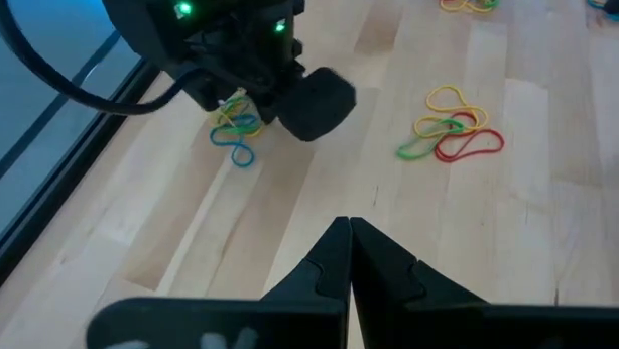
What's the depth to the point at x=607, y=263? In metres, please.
0.283 metres
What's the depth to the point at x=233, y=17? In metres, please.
0.225 metres
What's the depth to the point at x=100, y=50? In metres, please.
1.946 metres
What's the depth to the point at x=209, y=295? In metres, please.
0.289 metres
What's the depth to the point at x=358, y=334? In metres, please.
0.265 metres
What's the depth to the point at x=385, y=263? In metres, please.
0.072 metres
